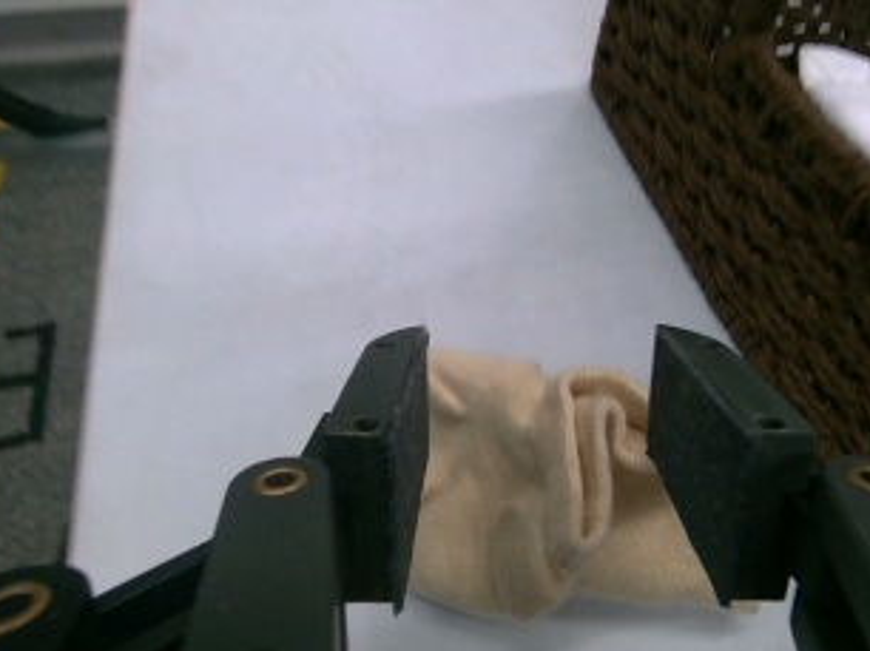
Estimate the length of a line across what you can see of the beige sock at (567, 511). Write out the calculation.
Physical size ≈ 5.1 cm
Edges: (560, 602), (580, 370)
Size in the image = √((580 - 560)² + (602 - 370)²) = 233 px
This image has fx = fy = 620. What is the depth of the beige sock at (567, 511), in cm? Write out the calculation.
Distance from the camera = focal length · physical size / size in the image = 620 · 5.1 / 233 = 13.6 cm
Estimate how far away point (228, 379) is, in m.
0.190
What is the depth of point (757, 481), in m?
0.072
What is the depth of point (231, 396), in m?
0.187
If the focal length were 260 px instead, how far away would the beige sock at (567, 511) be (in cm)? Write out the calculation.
Distance from the camera = focal length · physical size / size in the image = 260 · 5.1 / 233 = 5.7 cm
